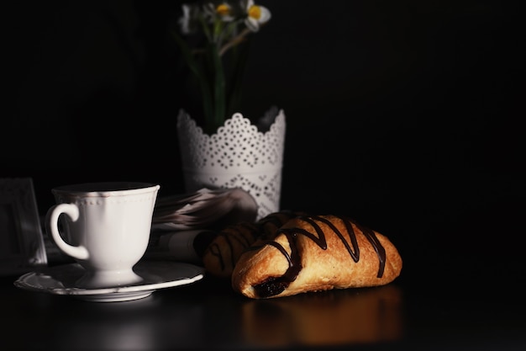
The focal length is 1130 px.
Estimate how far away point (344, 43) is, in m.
1.247
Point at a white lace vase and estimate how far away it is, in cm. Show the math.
Pixel: (236, 156)
Edge pixels: (180, 144), (281, 167)
Apparent span = sqrt((281 - 180)^2 + (167 - 144)^2) = 104 px
Physical span ≈ 10.3 cm
Distance = focal length * physical span / apparent span = 1130 * 10.3 / 104 = 111.9 cm
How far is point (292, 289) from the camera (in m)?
0.893
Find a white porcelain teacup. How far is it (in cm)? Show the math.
Pixel: (103, 228)
Edge pixels: (98, 183), (109, 286)
Apparent span = sqrt((109 - 98)^2 + (286 - 183)^2) = 104 px
Physical span ≈ 8.1 cm
Distance = focal length * physical span / apparent span = 1130 * 8.1 / 104 = 88.0 cm
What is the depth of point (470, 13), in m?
1.228
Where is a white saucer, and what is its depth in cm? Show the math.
Pixel: (117, 293)
Edge pixels: (14, 284), (202, 276)
Apparent span = sqrt((202 - 14)^2 + (284 - 276)^2) = 188 px
Physical span ≈ 15.1 cm
Distance = focal length * physical span / apparent span = 1130 * 15.1 / 188 = 90.8 cm
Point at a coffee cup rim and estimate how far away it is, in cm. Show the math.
Pixel: (105, 188)
Edge pixels: (51, 190), (160, 187)
Apparent span = sqrt((160 - 51)^2 + (190 - 187)^2) = 109 px
Physical span ≈ 8.8 cm
Distance = focal length * physical span / apparent span = 1130 * 8.8 / 109 = 91.2 cm
